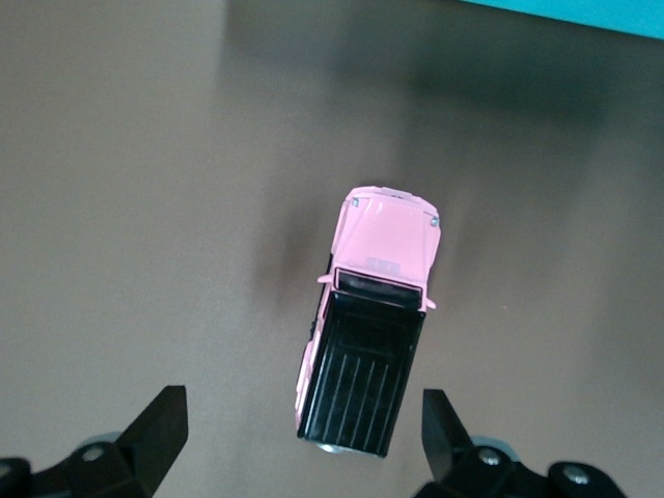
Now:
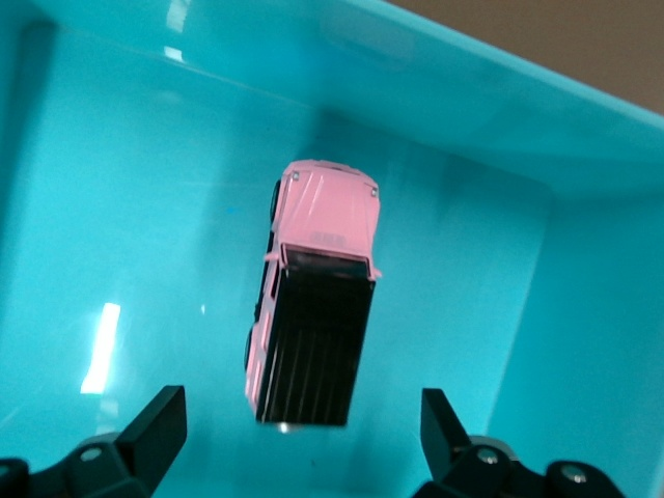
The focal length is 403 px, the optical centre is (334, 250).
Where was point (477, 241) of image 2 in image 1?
out of view
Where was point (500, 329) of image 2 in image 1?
out of view
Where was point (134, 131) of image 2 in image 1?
out of view
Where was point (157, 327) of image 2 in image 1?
out of view
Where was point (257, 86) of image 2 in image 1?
out of view
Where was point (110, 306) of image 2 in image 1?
out of view
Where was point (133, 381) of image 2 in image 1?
out of view
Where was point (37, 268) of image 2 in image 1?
out of view
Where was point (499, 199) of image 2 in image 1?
out of view
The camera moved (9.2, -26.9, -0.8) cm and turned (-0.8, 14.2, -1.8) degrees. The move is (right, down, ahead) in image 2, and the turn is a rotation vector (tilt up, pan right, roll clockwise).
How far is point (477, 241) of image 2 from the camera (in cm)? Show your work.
Same point in image 1: out of view, so can't triangulate
Estimated depth: about 24.5 cm
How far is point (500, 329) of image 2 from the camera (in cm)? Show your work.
Same point in image 1: out of view, so can't triangulate
Estimated depth: about 25.7 cm
